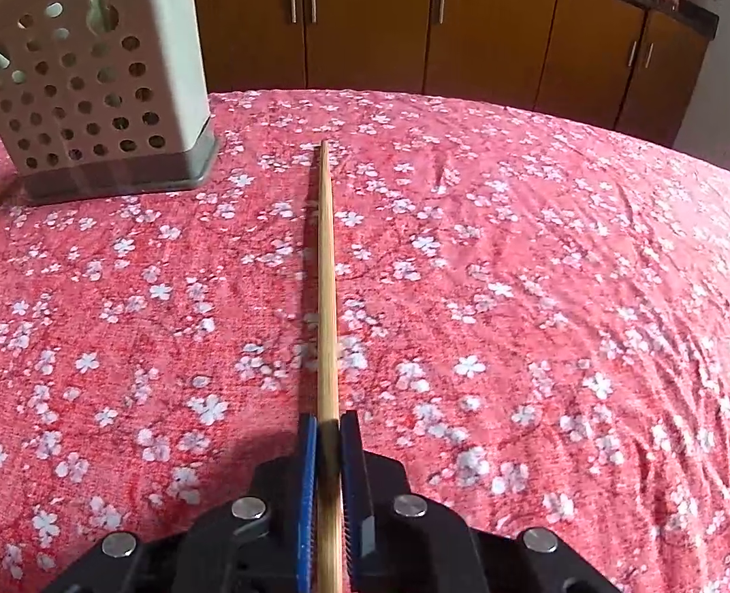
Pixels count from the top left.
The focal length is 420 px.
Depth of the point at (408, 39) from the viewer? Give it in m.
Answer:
1.146 m
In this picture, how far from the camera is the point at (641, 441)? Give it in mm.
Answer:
131 mm
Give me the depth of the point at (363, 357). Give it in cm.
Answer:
15.1 cm
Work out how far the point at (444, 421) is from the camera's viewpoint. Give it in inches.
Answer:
5.4 in
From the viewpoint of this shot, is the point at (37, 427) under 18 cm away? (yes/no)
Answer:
yes
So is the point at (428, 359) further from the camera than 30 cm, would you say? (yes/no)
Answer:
no
